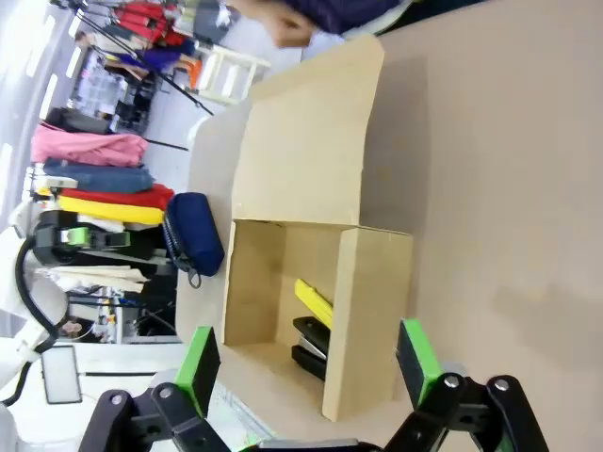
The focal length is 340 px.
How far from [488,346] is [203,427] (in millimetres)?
261

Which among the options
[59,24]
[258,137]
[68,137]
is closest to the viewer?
[258,137]

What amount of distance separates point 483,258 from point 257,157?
0.29m

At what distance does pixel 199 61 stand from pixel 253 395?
13.734ft

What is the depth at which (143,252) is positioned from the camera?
1.75 metres

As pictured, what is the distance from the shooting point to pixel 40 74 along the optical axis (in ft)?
13.67

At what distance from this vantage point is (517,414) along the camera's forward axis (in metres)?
0.07

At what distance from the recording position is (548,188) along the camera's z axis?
22.5cm

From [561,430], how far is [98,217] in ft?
6.05

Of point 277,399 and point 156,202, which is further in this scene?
point 156,202

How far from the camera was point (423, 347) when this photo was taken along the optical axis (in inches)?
4.47

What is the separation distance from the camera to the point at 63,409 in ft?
2.70

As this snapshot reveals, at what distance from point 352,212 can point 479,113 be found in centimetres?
15.7

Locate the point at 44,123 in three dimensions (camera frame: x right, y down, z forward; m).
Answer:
(-1.448, -0.612, 1.465)

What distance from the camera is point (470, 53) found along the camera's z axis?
0.29 metres

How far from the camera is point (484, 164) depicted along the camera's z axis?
10.85 inches

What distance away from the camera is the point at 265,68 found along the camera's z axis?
7.811 feet

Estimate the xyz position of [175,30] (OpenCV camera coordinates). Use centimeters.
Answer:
(-136.6, -219.1, 307.8)

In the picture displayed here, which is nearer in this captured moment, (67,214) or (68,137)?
(67,214)

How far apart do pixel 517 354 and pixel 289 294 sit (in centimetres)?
32.8

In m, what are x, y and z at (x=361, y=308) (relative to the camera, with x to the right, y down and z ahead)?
(0.052, 0.066, 0.288)

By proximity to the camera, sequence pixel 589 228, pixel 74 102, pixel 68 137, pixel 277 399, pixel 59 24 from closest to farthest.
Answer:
pixel 589 228 → pixel 277 399 → pixel 68 137 → pixel 59 24 → pixel 74 102

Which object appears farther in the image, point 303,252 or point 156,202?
point 156,202
